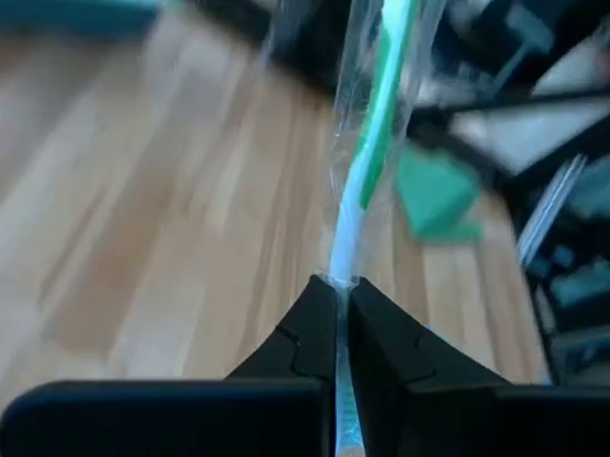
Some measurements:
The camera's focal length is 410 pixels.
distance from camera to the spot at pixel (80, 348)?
Approx. 0.227 meters
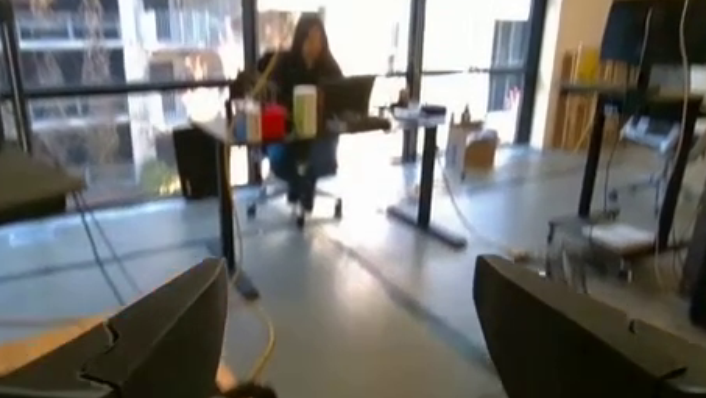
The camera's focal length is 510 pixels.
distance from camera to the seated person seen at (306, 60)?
Approx. 3.133 meters
